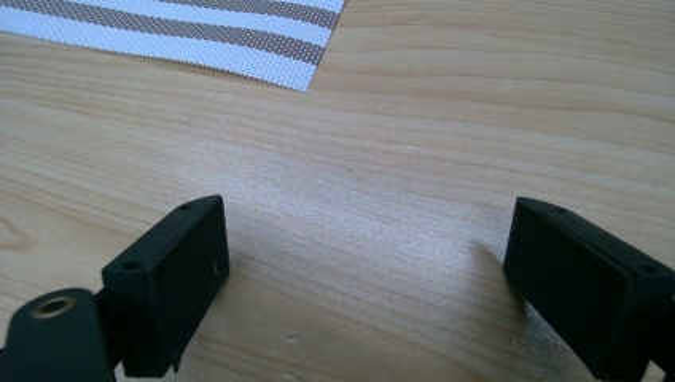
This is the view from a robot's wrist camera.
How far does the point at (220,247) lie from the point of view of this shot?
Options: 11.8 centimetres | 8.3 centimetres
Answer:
8.3 centimetres
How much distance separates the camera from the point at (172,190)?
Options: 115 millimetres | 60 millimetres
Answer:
115 millimetres
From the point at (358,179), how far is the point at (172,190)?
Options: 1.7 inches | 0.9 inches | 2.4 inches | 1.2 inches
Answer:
2.4 inches
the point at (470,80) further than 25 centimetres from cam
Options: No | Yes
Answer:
No
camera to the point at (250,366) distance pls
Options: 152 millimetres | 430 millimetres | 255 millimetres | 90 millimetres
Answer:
90 millimetres
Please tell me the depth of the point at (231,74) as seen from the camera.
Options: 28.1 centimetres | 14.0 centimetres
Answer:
14.0 centimetres
